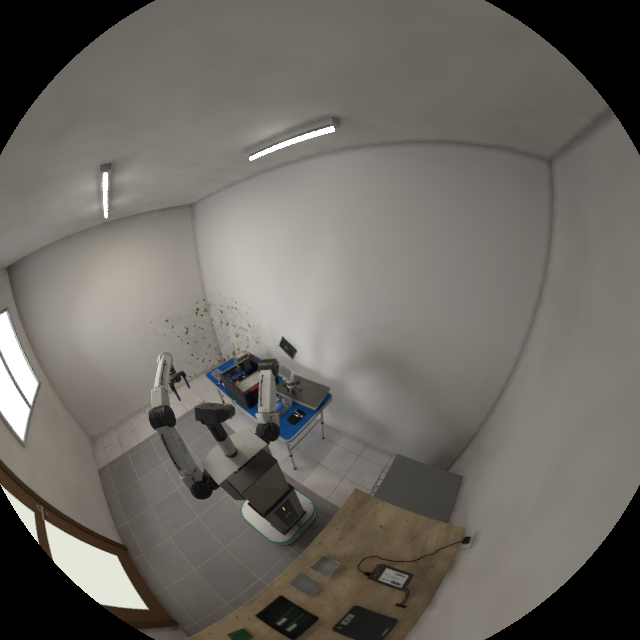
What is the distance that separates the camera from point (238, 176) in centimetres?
149.1

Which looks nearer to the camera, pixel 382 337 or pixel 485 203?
pixel 485 203

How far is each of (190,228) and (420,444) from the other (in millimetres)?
3646

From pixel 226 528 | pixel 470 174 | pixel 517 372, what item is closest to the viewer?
pixel 470 174

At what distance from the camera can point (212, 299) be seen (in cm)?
279.9

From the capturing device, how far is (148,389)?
231.6 centimetres

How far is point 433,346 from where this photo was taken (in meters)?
1.217

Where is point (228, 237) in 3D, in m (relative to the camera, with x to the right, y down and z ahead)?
(-0.968, -0.873, 2.043)

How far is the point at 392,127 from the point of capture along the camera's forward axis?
678 millimetres

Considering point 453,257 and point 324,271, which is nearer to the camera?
point 453,257

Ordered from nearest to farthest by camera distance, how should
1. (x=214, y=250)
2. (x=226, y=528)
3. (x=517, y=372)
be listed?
(x=517, y=372) < (x=226, y=528) < (x=214, y=250)

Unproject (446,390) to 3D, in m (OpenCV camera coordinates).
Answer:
(0.864, 0.482, 1.254)

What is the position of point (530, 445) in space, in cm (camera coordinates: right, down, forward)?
(80.6, 48.1, 44.3)

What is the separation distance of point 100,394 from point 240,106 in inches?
132.12

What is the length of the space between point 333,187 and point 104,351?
121.18 inches

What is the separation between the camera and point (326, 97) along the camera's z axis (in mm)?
464

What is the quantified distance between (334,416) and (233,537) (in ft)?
5.250

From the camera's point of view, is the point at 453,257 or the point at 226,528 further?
the point at 226,528

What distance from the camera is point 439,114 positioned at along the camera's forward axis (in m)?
0.468

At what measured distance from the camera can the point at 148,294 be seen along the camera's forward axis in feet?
7.075

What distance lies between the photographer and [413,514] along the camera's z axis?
68.1cm

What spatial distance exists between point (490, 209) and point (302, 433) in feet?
8.260

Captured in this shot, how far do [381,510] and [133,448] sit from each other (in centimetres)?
286.0
